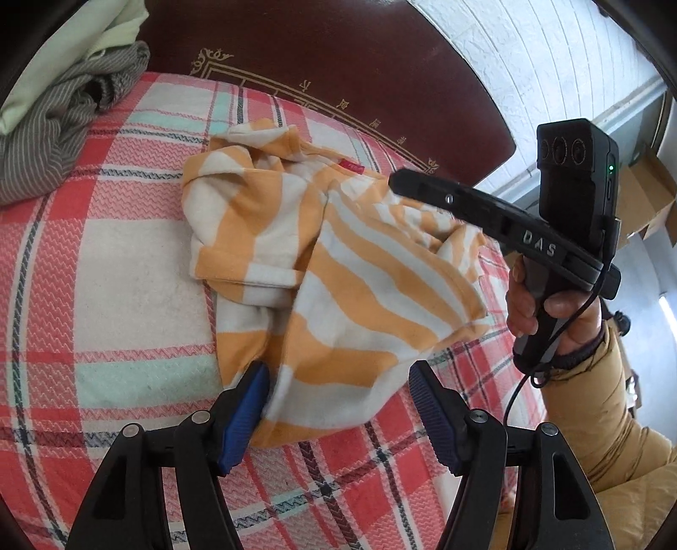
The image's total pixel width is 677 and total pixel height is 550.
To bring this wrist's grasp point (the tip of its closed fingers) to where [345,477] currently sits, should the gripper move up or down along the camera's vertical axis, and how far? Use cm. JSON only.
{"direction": "down", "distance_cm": 6.9}

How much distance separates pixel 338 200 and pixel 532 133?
714mm

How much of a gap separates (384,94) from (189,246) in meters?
0.386

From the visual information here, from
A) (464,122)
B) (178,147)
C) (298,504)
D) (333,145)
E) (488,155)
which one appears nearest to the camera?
(298,504)

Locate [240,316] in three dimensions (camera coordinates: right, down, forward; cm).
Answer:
(-5.0, 1.0, 12.4)

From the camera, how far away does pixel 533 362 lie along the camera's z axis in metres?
0.184

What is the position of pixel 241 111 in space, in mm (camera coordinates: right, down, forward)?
(-104, -195, 211)

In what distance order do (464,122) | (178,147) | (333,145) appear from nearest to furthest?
(178,147), (333,145), (464,122)

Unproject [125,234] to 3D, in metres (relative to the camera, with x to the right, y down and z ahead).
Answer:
(-0.118, -0.034, 0.105)

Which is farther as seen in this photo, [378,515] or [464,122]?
[464,122]

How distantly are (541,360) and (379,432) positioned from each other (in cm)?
16.2

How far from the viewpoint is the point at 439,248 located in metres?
0.291

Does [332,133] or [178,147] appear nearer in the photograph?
[178,147]

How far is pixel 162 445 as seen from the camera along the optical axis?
0.197ft

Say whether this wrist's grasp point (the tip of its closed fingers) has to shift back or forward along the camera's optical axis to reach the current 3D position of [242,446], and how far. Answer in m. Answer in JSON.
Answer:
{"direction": "back", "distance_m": 0.055}

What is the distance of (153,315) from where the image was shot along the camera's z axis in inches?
4.06

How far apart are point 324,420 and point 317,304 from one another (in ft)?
0.200

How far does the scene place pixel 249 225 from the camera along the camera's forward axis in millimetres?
126

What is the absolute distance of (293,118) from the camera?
0.260m

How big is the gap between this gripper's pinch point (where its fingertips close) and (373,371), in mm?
25

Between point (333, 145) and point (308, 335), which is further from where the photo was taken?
point (333, 145)

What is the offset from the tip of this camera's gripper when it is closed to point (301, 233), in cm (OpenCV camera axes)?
(-2.1, -7.0, 1.3)

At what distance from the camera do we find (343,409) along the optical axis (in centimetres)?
13.0

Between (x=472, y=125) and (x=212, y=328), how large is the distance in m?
0.579

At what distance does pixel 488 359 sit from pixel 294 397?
28.8 centimetres

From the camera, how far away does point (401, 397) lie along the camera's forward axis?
17.9 cm

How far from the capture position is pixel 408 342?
165mm
